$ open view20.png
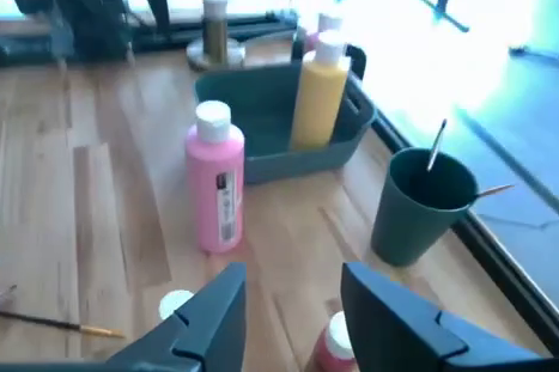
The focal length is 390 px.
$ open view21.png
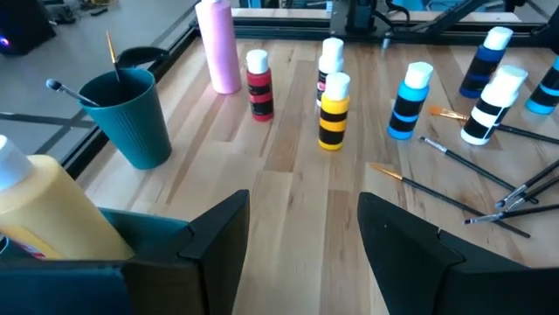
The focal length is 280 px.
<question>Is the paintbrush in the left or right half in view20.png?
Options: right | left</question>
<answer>left</answer>
